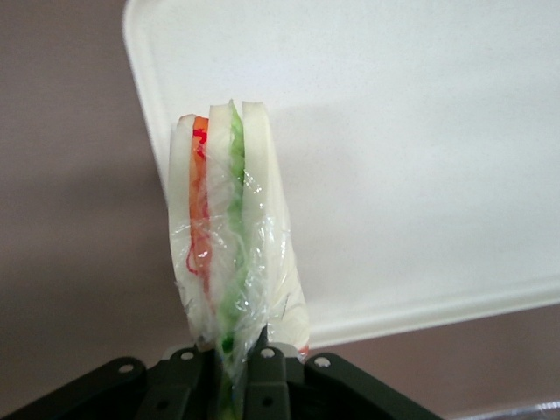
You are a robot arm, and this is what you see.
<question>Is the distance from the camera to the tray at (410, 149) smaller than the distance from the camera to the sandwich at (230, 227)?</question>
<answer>no</answer>
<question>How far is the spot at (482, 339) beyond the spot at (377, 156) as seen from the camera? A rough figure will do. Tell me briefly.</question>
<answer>by 5 cm</answer>
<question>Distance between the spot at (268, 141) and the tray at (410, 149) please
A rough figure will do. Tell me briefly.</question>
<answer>My estimate is 14 cm.</answer>
